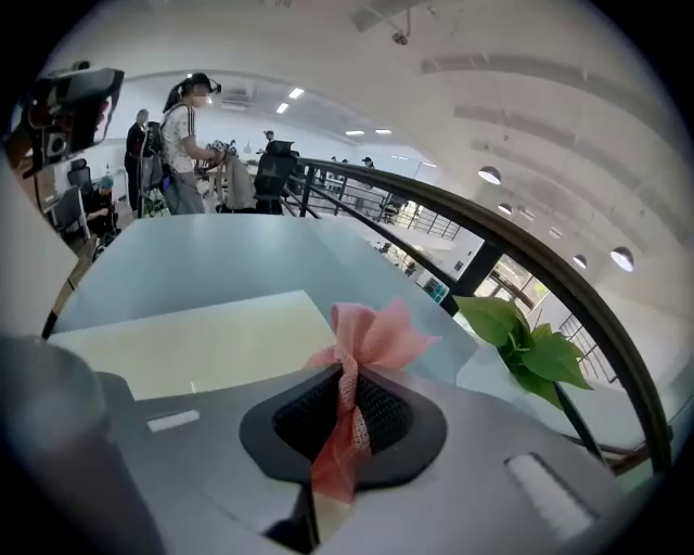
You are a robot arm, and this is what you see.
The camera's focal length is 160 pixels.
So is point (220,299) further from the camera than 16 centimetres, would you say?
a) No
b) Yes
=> b
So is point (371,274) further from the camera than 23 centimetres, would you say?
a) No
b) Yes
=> b
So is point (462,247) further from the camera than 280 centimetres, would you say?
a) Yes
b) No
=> a
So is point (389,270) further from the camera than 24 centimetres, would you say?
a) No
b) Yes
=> b
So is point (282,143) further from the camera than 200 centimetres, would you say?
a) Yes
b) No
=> b
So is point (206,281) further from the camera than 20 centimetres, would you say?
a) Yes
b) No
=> a
